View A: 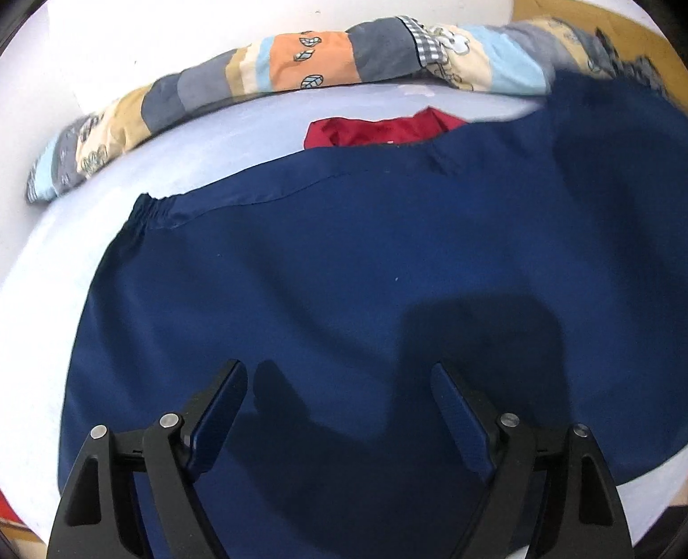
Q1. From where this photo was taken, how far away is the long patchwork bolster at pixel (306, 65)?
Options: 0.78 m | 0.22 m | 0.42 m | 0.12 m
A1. 0.42 m

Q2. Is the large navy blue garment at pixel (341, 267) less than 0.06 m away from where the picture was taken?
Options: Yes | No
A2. No

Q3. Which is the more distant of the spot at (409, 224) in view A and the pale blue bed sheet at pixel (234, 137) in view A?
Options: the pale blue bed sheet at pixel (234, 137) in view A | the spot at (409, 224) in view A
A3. the pale blue bed sheet at pixel (234, 137) in view A

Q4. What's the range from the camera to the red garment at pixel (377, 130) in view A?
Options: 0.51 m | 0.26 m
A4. 0.26 m

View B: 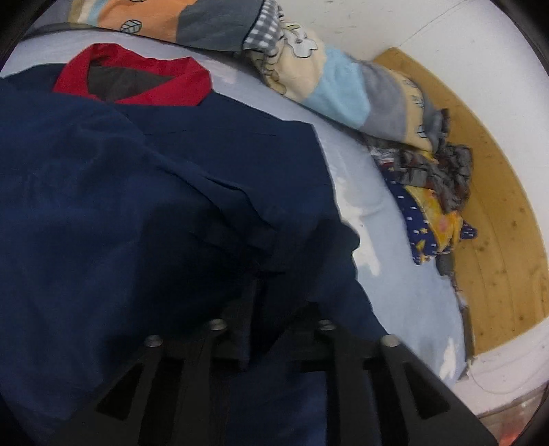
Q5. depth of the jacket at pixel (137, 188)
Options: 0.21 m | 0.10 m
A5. 0.10 m

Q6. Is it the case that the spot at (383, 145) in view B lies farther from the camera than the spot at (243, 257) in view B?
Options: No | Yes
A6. Yes

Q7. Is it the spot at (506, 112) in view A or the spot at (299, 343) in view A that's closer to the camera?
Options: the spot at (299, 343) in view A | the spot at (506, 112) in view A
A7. the spot at (299, 343) in view A

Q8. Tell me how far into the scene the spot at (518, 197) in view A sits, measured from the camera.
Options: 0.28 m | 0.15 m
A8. 0.15 m

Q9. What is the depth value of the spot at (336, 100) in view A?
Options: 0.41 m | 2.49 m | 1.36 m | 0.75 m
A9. 0.41 m

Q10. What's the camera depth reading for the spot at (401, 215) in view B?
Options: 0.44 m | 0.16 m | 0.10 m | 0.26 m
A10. 0.44 m

